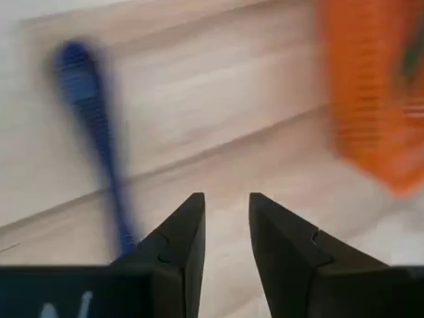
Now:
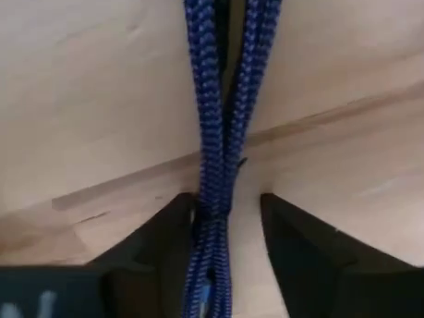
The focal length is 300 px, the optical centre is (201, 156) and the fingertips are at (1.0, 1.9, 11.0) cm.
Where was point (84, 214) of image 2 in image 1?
out of view
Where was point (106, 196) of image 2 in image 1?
[17, 231]
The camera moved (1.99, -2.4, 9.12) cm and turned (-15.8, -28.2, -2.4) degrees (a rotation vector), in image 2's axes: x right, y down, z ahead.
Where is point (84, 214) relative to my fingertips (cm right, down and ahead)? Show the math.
Same point in image 1: out of view, so can't triangulate
Depth by eye ≈ 10.2 cm
Right of the camera = (x - centre x) · depth / focal length = (84 - 201) · 10.2 / 300 = -4.0 cm
Down from the camera = (y - centre y) · depth / focal length = (214 - 156) · 10.2 / 300 = 2.0 cm
From the fingertips = (right, down, depth) - fingertips = (-4.0, 2.0, 10.2) - (1.0, 1.9, 11.0) = (-5.0, 0.1, -0.8) cm
Would the fingertips close on that exact spot? no
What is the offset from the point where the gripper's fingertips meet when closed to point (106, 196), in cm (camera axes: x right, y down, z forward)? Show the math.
Same point in image 1: (17, 231)
Lens distortion: small
Without the rotation = (17, 231) rotated by (15.8, 28.2, 2.4) degrees = (185, 137)
Disparity in x = 185 - 106 = 79 px
Pixels from centre = 185 - 201 = -16 px
Depth = (focal length · move right - pixels from centre · move ahead) / disparity = (300 · 1.99 - (-16) · 9.12) / 79 = (597 - (-145.92)) / 79 = 742.92 / 79 = 9.4 cm
Right of the camera = (x - centre x) · depth / focal length = (106 - 201) · 9.4 / 300 = -3.0 cm
Down from the camera = (y - centre y) · depth / focal length = (196 - 156) · 9.4 / 300 = 1.3 cm
From the fingertips = (right, down, depth) - fingertips = (-3.0, 1.3, 9.4) - (1.0, 1.9, 11.0) = (-4.0, -0.6, -1.6) cm
Would the fingertips close on that exact spot? maybe
